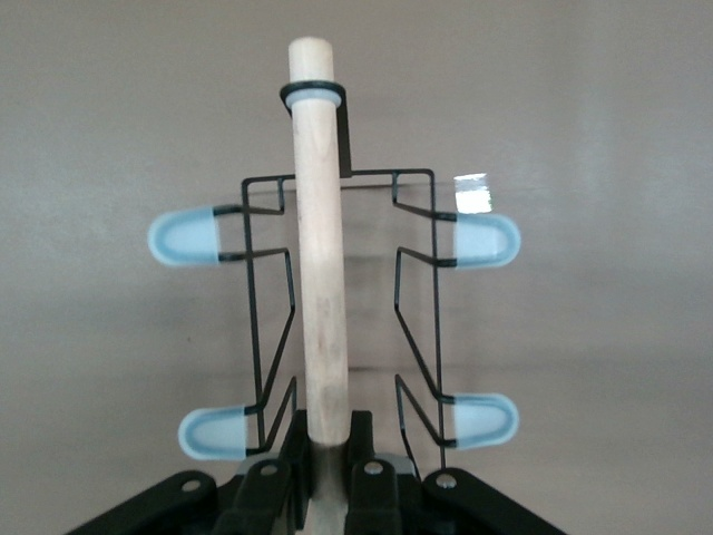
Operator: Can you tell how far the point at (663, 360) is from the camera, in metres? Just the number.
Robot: 0.338
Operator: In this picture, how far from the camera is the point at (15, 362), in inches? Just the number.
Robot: 13.7
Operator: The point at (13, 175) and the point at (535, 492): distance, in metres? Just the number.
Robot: 0.487
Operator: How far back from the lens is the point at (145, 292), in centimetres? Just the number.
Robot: 34.2
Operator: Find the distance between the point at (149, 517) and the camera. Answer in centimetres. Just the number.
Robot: 9.7
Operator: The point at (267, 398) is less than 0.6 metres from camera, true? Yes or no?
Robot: yes
